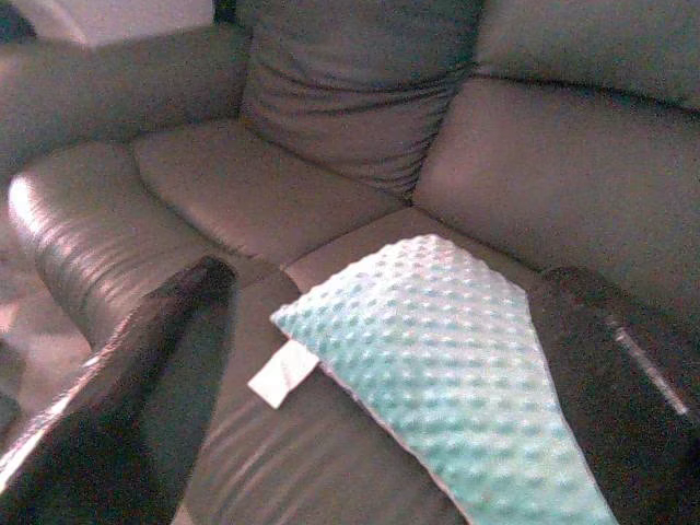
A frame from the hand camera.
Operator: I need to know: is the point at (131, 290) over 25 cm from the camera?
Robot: yes
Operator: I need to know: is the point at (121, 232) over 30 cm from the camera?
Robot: yes
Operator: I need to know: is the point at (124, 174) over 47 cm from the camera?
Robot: yes
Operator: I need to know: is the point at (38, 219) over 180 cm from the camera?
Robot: no
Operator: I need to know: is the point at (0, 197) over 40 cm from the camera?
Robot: yes
